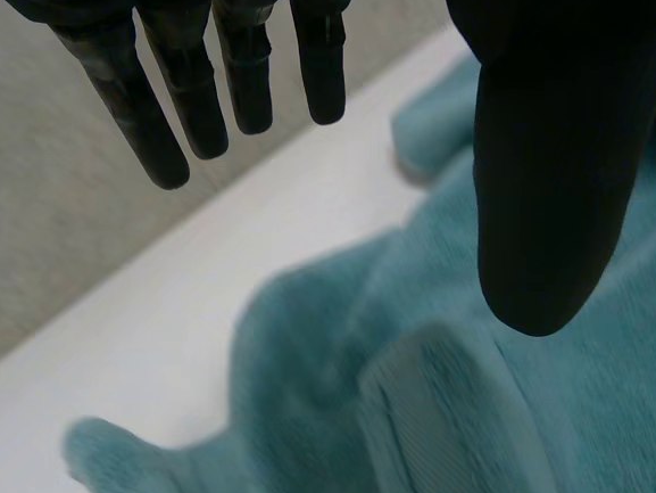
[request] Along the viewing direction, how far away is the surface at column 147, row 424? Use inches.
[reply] approx. 13.2 in
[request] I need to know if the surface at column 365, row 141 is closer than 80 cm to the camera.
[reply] yes
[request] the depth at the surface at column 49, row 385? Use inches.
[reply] approx. 18.3 in
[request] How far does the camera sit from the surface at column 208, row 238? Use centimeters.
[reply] approx. 57.5 cm
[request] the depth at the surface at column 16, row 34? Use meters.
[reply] approx. 0.535 m
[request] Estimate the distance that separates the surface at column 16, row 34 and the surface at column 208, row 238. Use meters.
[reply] approx. 0.331 m
